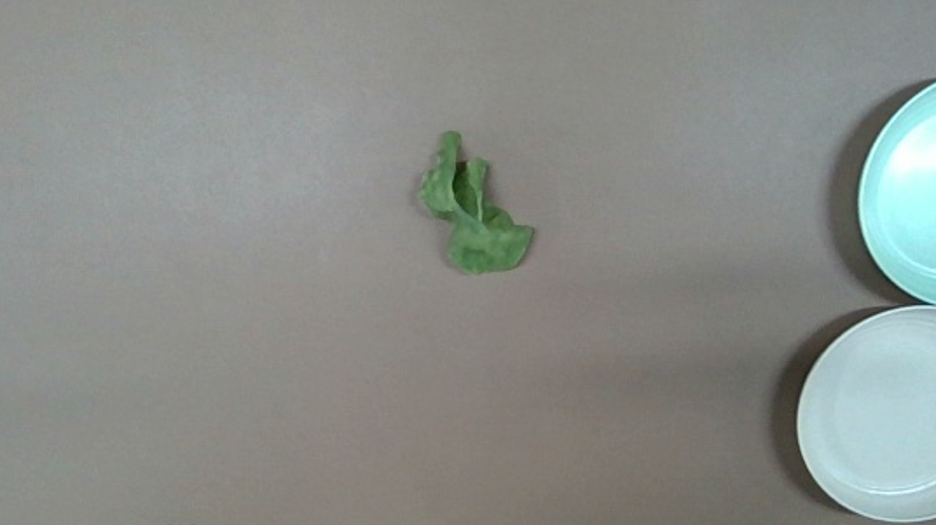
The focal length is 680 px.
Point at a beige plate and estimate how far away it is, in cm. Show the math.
Position in the image: (900, 414)
Edge pixels: (894, 309), (894, 522)
Apparent size = 522 - 309 = 213 px
Actual size: about 19.6 cm
Depth = focal length * actual size / apparent size = 680 * 19.6 / 213 = 62.6 cm
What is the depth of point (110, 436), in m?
0.650
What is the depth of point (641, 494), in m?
0.637
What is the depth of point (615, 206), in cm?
59.6
